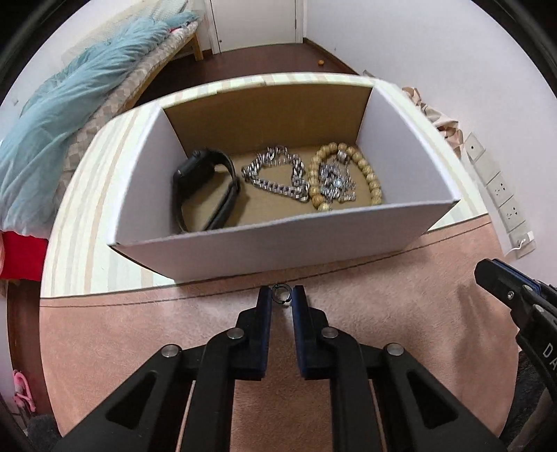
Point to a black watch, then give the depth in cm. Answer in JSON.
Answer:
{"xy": [205, 187], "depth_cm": 17.5}

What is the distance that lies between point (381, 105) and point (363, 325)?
0.535 feet

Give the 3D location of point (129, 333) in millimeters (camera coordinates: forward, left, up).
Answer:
(125, 119, -78)

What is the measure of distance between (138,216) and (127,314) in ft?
0.296

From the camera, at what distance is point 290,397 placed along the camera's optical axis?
0.108 m

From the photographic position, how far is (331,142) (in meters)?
0.188

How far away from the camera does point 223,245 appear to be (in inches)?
3.58

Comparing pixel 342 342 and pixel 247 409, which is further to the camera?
pixel 247 409

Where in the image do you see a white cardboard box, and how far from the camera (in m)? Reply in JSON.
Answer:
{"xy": [243, 243], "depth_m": 0.092}

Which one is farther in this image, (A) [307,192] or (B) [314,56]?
(B) [314,56]

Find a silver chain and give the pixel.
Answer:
(278,177)

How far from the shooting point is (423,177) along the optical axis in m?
0.107

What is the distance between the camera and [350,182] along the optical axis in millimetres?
172

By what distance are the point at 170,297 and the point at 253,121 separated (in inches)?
6.10

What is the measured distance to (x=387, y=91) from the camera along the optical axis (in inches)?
10.13

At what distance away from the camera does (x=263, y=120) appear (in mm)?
160

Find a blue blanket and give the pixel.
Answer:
(69, 114)

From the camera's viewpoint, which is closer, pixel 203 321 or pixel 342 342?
pixel 342 342

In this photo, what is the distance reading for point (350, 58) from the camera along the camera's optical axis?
1.014 meters

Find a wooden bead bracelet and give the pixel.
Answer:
[369, 174]

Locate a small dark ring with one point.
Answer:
(281, 293)

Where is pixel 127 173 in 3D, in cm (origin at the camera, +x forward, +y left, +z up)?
(9.6, 8.7, 3.6)

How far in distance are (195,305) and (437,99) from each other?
38.79 inches
